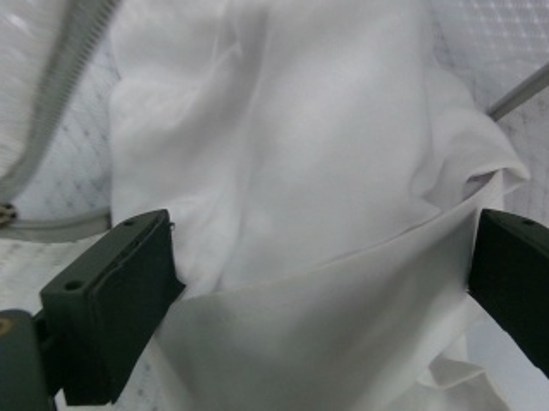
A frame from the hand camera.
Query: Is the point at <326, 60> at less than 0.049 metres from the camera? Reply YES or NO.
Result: NO
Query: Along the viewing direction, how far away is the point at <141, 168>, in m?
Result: 0.135 metres
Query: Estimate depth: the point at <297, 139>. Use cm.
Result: 11.1 centimetres
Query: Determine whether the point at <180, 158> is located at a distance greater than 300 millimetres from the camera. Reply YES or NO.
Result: NO
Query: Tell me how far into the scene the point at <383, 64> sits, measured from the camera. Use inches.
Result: 4.4 inches
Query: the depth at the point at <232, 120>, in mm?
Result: 131 millimetres
